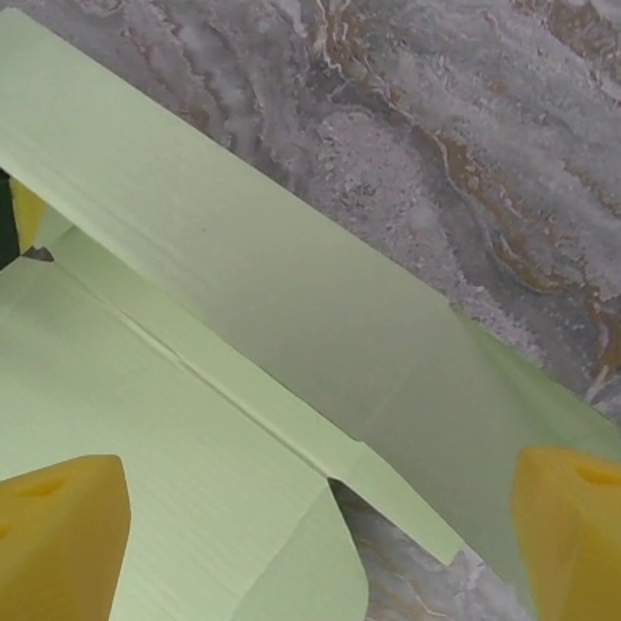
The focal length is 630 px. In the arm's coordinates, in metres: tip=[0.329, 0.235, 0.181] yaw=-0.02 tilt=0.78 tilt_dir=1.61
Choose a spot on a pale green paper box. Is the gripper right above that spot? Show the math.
Pale green paper box: pixel (354, 356)
Going straight down, the gripper lands at: (340, 471)
Gap right in the picture ~ 0.007 m
Gap up in the picture ~ 0.023 m
Picture right, in the arm's axes = (cos(yaw), sin(yaw)) = (cos(-0.02), sin(-0.02)) = (1.000, -0.020)
Picture up, in the arm's axes = (-sin(yaw), cos(yaw)) = (0.020, 1.000)
Move = gap right * picture right + gap up * picture up = 0.007 * (1.000, -0.020) + 0.023 * (0.020, 1.000) = (0.007, 0.023) m
Target = tip + move = (0.329, 0.235) + (0.007, 0.023) = (0.336, 0.258) m
Length of the move = sqrt(0.007**2 + 0.023**2) = 0.024 m
Lined up (within 0.02 m)? 0.024 >= 0.02, so no
